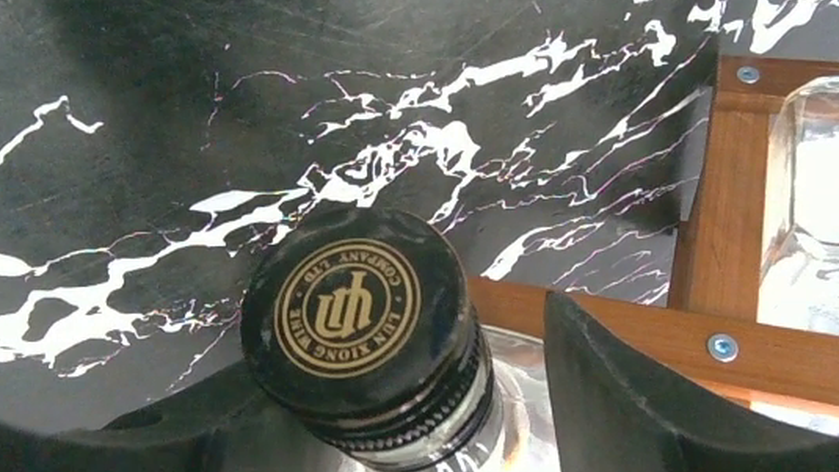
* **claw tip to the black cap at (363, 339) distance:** 7.7 cm
